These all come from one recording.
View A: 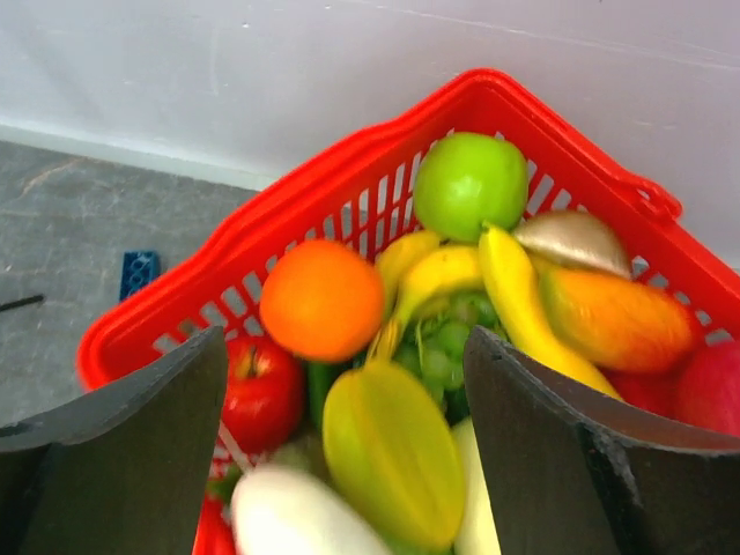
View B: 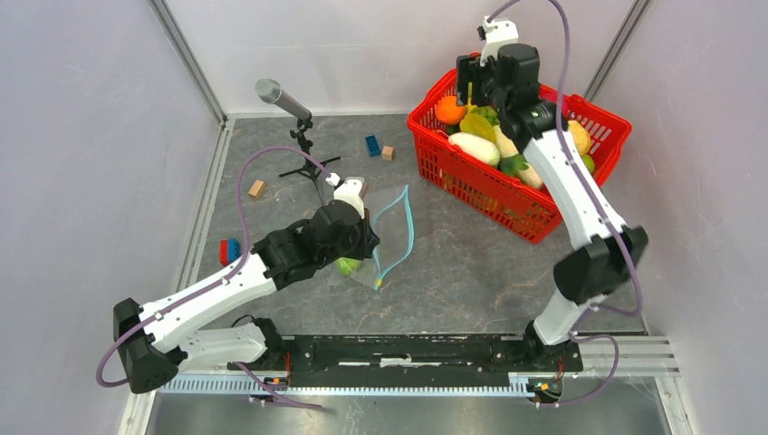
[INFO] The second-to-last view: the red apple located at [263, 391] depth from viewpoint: 0.311m
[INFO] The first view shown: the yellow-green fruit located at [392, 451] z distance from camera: 0.245m
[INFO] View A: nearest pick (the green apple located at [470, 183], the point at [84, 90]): The green apple located at [470, 183]
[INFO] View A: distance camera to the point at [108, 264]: 0.527m
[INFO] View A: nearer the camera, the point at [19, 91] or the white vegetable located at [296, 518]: The white vegetable located at [296, 518]
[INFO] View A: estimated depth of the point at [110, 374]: 0.251m
